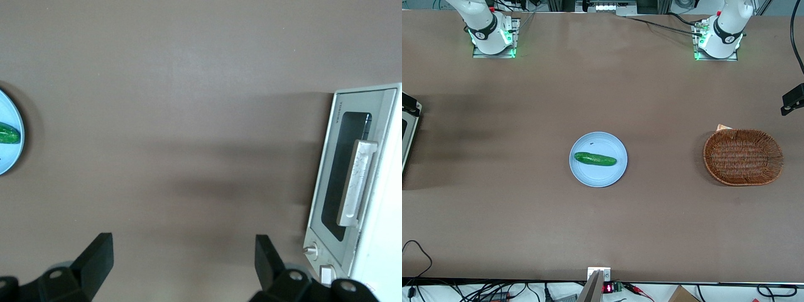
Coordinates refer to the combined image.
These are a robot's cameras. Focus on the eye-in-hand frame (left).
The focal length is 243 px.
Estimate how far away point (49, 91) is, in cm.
53.1
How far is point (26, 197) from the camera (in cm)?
58.0
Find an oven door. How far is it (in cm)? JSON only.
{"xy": [351, 189], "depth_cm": 35.5}
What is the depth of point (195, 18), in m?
0.495
